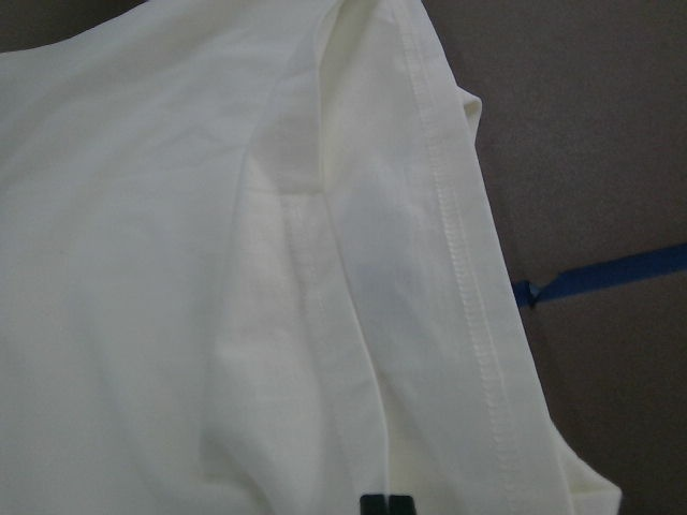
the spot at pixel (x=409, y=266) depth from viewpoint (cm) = 20.2
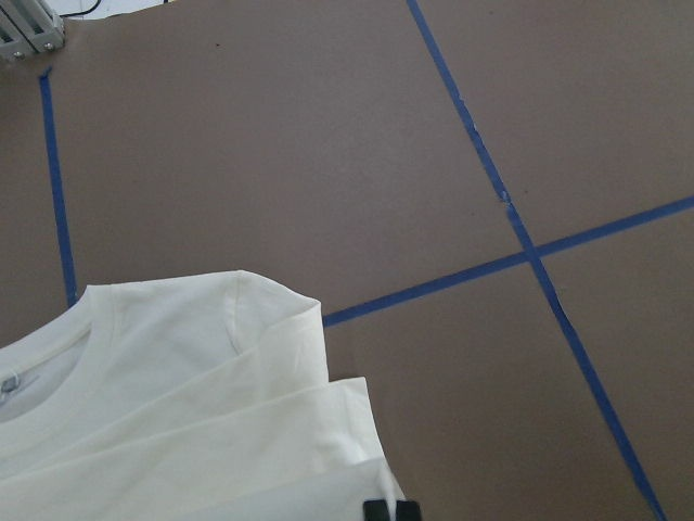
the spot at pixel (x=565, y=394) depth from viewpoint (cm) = 39.5
